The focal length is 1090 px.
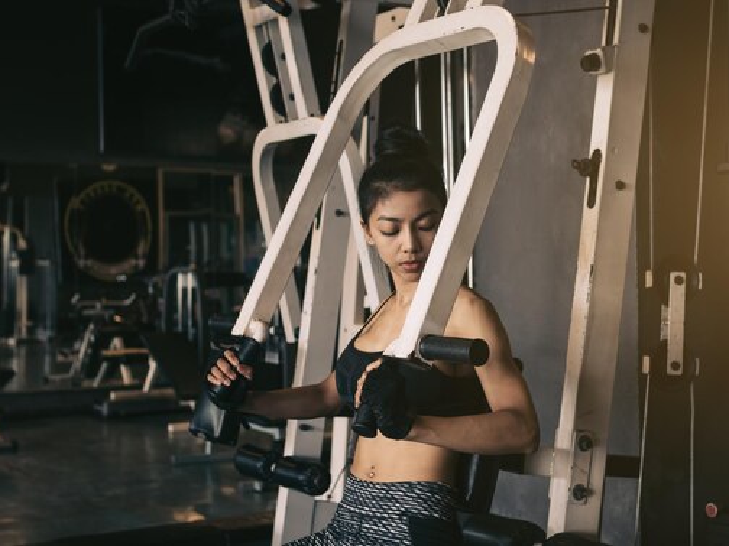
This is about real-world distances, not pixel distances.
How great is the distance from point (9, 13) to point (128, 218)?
467 cm

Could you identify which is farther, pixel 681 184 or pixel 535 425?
pixel 681 184

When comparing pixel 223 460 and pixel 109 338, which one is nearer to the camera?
pixel 223 460

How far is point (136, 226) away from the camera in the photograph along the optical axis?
1211 cm

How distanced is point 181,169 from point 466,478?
8605 mm

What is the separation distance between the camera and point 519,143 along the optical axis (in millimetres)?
3480

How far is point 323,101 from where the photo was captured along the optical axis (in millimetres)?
6646

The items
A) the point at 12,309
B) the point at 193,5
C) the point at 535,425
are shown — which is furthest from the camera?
the point at 12,309

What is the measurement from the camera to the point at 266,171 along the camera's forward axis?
3.21 meters

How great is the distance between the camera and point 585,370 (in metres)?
2.16

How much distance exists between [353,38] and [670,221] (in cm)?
107

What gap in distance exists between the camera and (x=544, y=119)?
3394 mm

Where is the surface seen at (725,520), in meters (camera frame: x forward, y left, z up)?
(2.50, -0.83, -0.57)

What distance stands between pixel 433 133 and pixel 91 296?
7955mm

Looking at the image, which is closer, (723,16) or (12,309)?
(723,16)

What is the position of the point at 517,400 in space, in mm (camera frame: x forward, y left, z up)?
(2012, -282, -236)

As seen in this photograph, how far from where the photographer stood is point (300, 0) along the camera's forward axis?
3253 mm

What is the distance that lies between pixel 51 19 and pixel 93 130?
0.80m

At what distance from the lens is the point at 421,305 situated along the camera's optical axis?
6.19 ft

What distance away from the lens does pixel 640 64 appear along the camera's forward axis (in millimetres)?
2194

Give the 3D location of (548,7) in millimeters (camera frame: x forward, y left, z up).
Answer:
(3442, -583, 839)

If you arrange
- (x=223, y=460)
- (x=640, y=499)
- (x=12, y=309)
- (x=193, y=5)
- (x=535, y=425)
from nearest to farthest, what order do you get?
1. (x=535, y=425)
2. (x=640, y=499)
3. (x=193, y=5)
4. (x=223, y=460)
5. (x=12, y=309)

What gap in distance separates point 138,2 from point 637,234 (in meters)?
5.77
